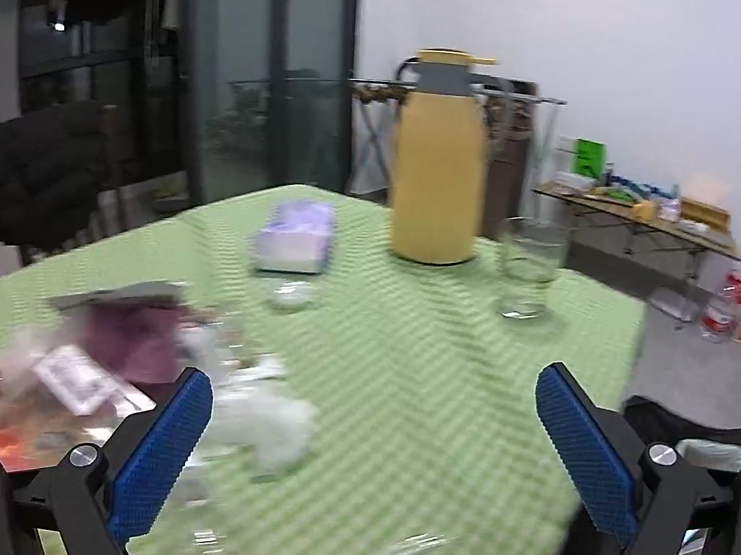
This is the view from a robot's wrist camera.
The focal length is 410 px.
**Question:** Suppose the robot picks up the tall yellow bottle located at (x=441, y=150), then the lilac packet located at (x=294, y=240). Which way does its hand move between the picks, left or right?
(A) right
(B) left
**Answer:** B

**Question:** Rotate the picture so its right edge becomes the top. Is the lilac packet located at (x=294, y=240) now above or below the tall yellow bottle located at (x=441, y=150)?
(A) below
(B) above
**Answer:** A

